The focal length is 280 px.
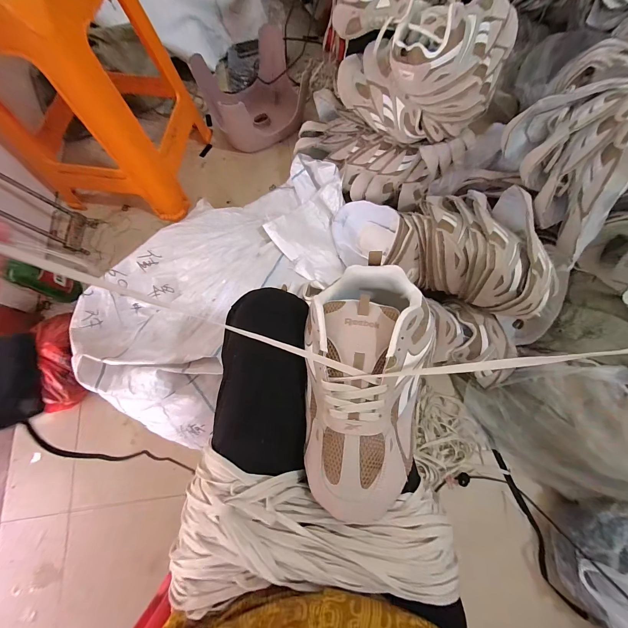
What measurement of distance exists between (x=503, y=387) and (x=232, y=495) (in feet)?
2.099

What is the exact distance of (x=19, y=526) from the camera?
0.574 m

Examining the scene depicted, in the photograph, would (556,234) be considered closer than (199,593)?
No

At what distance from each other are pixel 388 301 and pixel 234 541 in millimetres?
321

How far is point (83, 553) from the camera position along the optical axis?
58.7cm

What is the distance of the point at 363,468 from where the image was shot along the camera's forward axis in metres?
0.278

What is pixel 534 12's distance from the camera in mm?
1021

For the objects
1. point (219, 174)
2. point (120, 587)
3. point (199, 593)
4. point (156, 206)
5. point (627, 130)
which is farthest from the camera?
point (219, 174)

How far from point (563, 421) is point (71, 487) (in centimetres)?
103.7

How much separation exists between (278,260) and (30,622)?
873 millimetres

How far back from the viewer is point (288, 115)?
1013 millimetres

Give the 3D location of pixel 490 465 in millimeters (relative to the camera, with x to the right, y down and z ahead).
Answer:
(404, 346, 651)

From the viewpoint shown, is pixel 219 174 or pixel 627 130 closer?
pixel 627 130

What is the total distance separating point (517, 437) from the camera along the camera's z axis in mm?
637

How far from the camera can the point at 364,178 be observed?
2.476ft

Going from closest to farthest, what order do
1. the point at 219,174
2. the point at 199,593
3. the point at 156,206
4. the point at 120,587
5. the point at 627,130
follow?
the point at 199,593, the point at 627,130, the point at 120,587, the point at 156,206, the point at 219,174

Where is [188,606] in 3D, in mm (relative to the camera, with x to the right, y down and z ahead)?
(-121, 282, 274)

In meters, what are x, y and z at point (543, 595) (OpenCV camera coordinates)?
(0.462, 0.568, 0.573)

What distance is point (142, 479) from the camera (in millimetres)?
670

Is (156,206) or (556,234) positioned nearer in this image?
(556,234)

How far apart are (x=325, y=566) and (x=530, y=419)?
22.58 inches

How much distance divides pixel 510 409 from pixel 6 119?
1.394 m

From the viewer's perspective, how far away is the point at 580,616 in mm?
558
